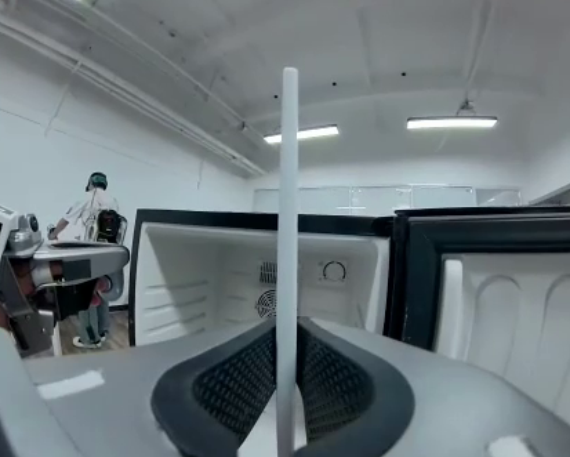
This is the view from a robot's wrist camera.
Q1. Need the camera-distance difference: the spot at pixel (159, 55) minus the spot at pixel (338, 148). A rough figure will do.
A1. -2.7 metres

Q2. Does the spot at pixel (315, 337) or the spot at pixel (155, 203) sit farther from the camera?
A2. the spot at pixel (155, 203)

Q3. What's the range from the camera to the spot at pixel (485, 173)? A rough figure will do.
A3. 3.2 metres

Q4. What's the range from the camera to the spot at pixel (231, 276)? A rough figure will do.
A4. 0.5 metres

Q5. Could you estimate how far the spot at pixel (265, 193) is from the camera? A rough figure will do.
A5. 5.1 metres

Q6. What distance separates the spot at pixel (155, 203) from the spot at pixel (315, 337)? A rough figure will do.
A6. 3.9 metres

